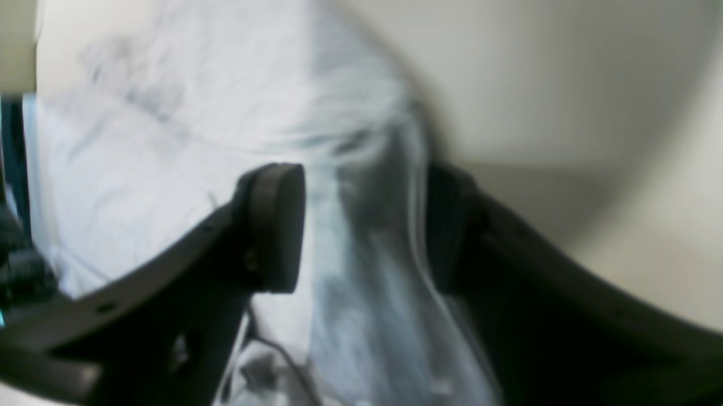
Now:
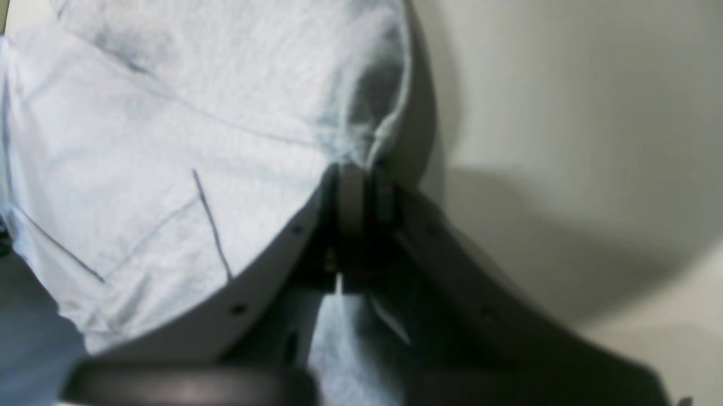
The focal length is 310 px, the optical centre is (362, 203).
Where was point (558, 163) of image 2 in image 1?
[480, 156]
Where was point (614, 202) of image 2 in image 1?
[525, 182]
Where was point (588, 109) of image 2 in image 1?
[494, 112]
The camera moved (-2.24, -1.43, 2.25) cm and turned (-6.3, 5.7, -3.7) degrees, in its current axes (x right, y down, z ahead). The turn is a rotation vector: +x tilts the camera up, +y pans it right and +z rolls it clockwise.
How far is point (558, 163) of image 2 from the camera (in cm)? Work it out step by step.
Match in image 1: (480, 156)
Lens distortion: small
Without the rotation = (480, 156) rotated by (6.3, -5.7, 3.7) degrees = (452, 129)
Shift in x = 452 - 558 = -106 px
Pixels from centre = 452 - 362 = 90 px
Depth = (focal length * move right - pixels from centre * move ahead) / shift = (310 * (-2.24) - 90 * 2.25) / (-106) = (-694.4 - 202.5) / (-106) = -896.9 / (-106) = 8.5 cm
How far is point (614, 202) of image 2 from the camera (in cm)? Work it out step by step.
Match in image 1: (525, 182)
Lens distortion: small
Without the rotation = (525, 182) rotated by (6.3, -5.7, 3.7) degrees = (491, 158)
Shift in x = 491 - 614 = -123 px
Pixels from centre = 491 - 362 = 129 px
Depth = (focal length * move right - pixels from centre * move ahead) / shift = (310 * (-2.24) - 129 * 2.25) / (-123) = (-694.4 - 290.25) / (-123) = -984.65 / (-123) = 8.0 cm
